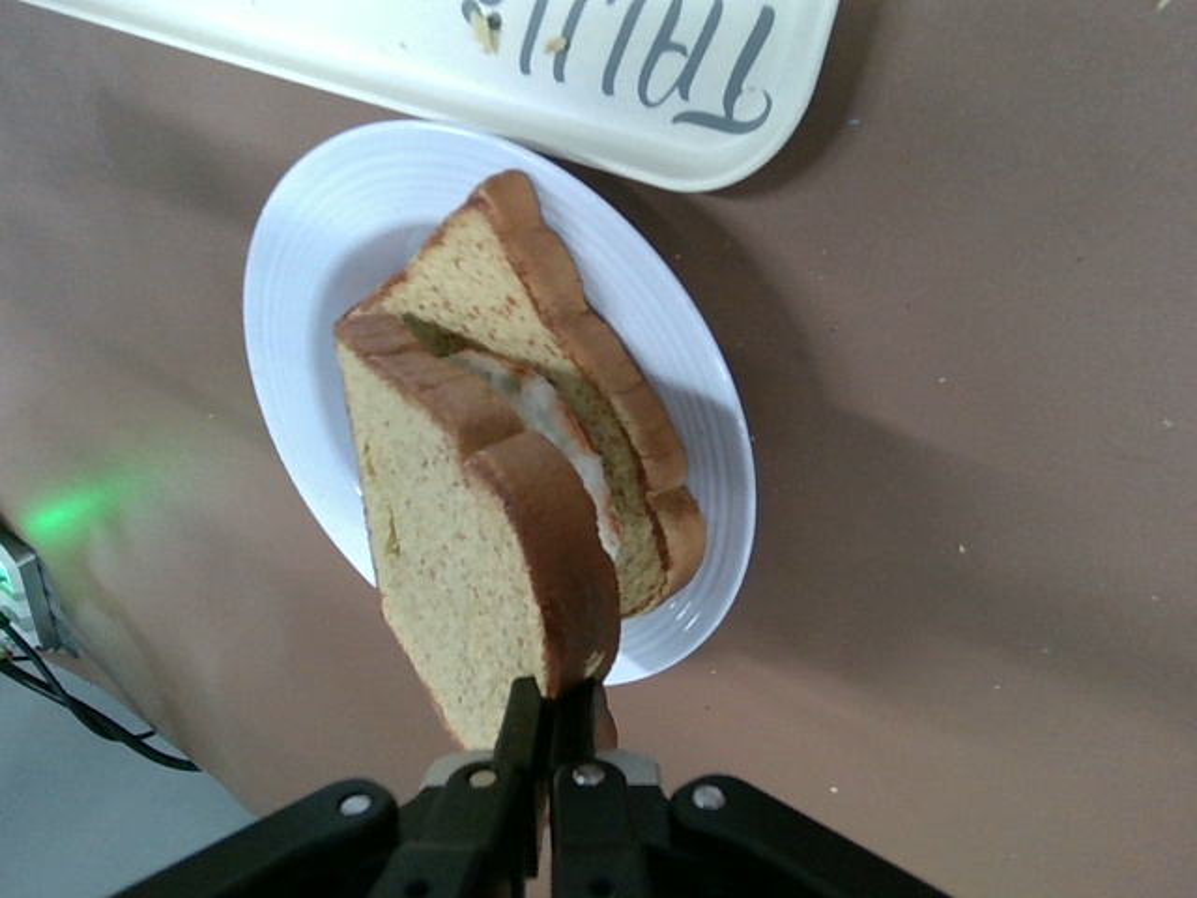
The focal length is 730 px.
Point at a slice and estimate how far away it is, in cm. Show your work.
Position in the image: (492, 285)
Edges: (432, 235), (704, 541)
Size in the image = sqrt((704 - 432)^2 + (541 - 235)^2) = 409 px
True size: about 12.4 cm
Depth = focal length * true size / size in the image = 730 * 12.4 / 409 = 22.1 cm
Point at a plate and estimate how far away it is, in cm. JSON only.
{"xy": [356, 206], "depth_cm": 24.0}
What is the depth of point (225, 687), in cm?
59.9
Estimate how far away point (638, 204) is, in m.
0.23
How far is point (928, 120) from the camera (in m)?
0.18
